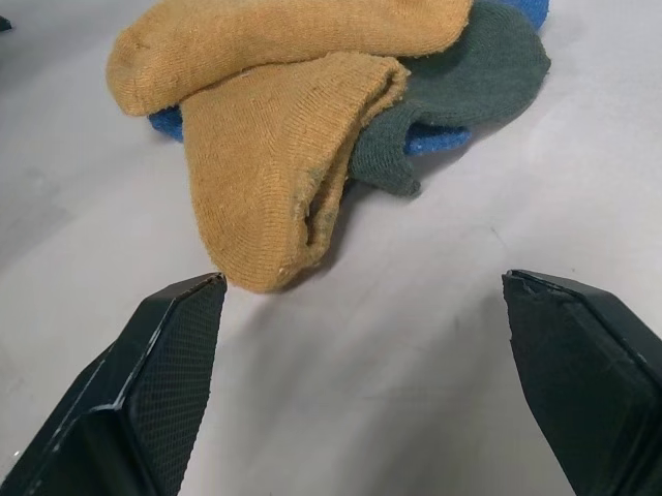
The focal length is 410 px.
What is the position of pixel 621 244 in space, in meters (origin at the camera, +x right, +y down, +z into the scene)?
(0.094, -0.001, 0.128)

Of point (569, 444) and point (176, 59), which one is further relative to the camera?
point (176, 59)

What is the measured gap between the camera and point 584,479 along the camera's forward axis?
0.07m

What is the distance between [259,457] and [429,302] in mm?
67

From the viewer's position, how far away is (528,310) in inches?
3.44

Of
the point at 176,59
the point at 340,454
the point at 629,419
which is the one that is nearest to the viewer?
the point at 629,419

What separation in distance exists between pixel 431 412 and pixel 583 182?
0.10 metres

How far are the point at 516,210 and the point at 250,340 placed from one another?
101 millimetres

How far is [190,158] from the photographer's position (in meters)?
0.15

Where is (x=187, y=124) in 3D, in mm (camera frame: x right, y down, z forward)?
(-56, -50, 164)

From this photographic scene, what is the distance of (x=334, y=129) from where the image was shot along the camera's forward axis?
12.1cm

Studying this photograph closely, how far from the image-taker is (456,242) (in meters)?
0.14

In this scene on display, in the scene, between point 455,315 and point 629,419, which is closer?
point 629,419

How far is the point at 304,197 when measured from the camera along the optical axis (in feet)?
0.38

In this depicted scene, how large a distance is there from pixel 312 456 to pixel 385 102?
0.347 ft

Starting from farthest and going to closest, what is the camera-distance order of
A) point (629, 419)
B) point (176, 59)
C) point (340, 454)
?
point (176, 59)
point (340, 454)
point (629, 419)

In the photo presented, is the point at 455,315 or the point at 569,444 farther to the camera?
the point at 455,315

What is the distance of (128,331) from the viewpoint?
0.225ft

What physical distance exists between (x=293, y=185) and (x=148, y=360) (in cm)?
7.0

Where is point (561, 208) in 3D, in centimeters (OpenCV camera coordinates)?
(8.1, -1.4, 13.9)

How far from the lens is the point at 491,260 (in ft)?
0.43

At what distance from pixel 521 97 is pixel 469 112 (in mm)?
34

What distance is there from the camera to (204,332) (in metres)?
0.09
